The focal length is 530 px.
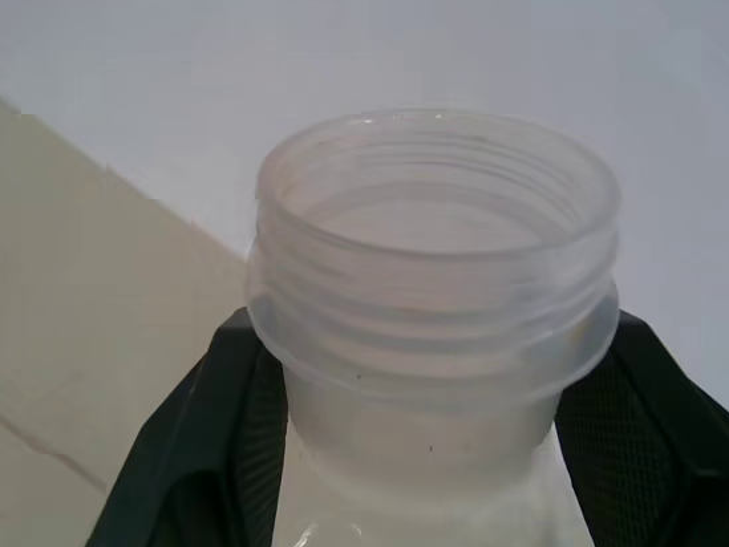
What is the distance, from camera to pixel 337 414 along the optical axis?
0.07 meters

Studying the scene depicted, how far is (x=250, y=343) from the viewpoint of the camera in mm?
68

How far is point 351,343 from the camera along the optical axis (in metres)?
0.07

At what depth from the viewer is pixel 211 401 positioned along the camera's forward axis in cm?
6.2

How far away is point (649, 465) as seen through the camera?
0.207 ft

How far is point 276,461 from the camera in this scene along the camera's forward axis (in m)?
0.07

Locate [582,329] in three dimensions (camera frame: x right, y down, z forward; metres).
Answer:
(0.030, 0.008, 0.072)

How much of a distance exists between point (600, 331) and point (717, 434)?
0.059 feet

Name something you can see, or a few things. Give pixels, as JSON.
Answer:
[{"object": "clear flask", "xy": [434, 275]}]

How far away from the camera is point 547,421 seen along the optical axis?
8.1 cm

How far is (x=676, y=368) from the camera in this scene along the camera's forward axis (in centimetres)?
6.8

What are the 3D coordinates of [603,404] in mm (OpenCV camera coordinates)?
(32, 17, 71)
